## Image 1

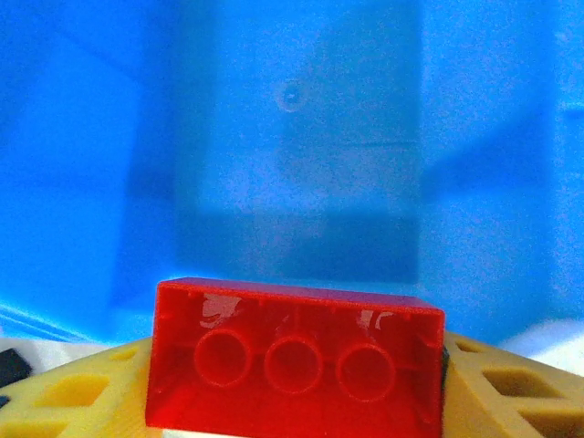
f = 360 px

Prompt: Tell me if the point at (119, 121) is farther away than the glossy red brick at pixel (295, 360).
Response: yes

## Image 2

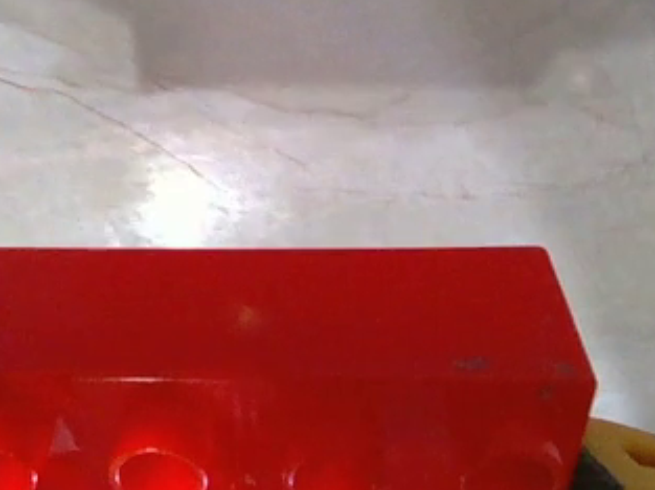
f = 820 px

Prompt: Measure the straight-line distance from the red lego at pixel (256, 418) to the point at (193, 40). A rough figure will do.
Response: Approximately 72mm.

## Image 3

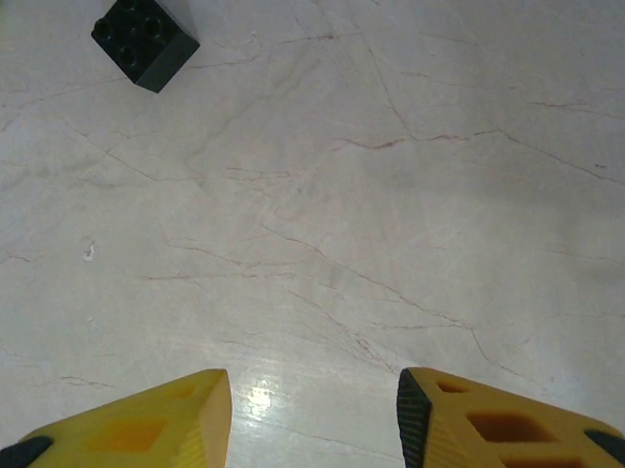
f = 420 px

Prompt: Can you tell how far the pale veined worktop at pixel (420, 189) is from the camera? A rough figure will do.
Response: The camera is 185mm from the pale veined worktop at pixel (420, 189).

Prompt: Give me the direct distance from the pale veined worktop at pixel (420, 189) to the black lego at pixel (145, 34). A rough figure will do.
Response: I'd say 135mm.

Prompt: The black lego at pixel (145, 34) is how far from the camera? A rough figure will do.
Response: 175mm from the camera.

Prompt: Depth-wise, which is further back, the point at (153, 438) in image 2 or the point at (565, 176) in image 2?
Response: The more distant is the point at (565, 176) in image 2.

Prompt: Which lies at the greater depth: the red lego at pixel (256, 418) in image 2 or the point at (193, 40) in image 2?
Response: My answer is the point at (193, 40) in image 2.

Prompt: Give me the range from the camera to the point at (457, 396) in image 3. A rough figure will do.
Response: That's 75mm.

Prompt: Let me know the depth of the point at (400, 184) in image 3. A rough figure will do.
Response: It's about 186mm away.

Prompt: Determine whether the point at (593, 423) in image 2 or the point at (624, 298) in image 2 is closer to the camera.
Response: The point at (593, 423) in image 2 is nearer.

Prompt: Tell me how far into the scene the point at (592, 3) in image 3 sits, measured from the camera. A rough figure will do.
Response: It's roughly 166mm from the lens.

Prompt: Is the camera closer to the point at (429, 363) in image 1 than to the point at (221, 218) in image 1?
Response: yes

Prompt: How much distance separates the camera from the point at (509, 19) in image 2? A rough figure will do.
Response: Maybe 128mm.

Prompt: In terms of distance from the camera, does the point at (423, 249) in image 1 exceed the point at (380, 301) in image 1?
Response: yes

